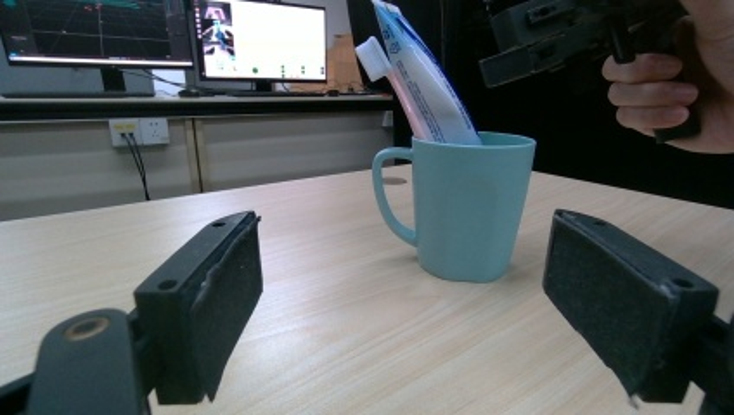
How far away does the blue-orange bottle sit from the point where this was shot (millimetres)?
blue-orange bottle not visible

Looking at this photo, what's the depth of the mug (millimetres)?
around 254 millimetres

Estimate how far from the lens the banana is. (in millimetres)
no banana in this image

